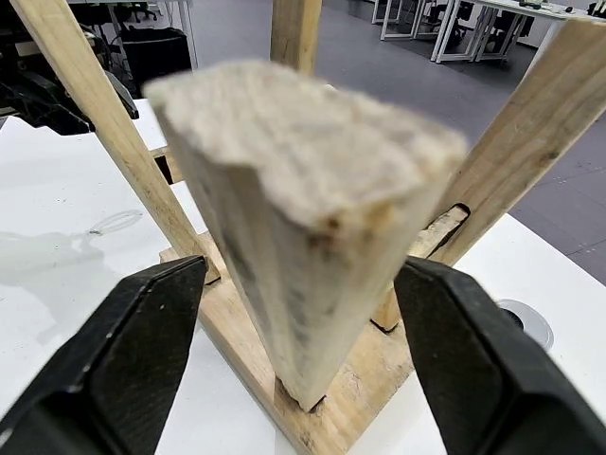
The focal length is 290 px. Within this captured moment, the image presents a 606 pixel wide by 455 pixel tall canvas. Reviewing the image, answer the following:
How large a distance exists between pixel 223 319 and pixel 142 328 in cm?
17.1

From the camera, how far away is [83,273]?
290 millimetres

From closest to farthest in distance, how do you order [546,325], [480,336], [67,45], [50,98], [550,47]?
[480,336] < [550,47] < [67,45] < [50,98] < [546,325]

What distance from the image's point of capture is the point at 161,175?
0.567 ft

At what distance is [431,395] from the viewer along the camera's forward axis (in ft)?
0.24

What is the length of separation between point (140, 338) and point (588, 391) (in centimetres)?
34.2

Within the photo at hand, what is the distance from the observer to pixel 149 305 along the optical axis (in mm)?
66

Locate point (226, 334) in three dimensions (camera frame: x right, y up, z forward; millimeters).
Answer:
(-56, -68, 219)

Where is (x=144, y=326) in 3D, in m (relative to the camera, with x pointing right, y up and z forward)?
(-0.034, -0.018, 0.064)

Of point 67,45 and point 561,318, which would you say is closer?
point 67,45

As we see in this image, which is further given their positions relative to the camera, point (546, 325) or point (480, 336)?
point (546, 325)

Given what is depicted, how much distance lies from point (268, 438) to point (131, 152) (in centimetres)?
20.0

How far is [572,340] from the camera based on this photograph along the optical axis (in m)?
0.27

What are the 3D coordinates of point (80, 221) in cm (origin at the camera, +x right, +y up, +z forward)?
(-26.0, 2.8, 34.1)

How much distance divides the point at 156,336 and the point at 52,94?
169 millimetres

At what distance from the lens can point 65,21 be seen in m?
0.11

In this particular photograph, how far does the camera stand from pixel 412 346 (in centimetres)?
8.4

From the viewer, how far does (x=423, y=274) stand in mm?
76

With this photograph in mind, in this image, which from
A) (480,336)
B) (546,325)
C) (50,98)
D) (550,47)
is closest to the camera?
(480,336)

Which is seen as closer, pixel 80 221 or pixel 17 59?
pixel 17 59

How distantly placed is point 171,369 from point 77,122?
0.531ft

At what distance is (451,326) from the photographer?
0.207ft

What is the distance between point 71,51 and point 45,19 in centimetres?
1.4
